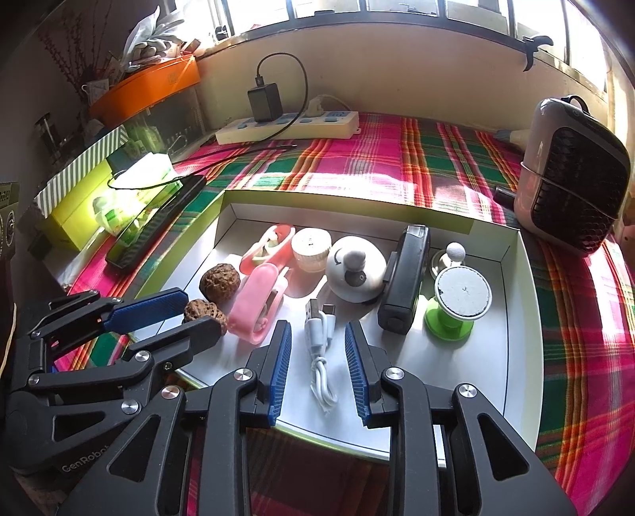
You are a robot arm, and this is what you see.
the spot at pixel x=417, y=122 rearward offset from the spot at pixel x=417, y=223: 7.7 in
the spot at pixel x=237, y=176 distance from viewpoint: 11.5 in
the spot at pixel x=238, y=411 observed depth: 2.4 in
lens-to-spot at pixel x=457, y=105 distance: 12.6 in
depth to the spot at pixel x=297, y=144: 12.9 in
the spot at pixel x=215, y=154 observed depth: 14.6 in
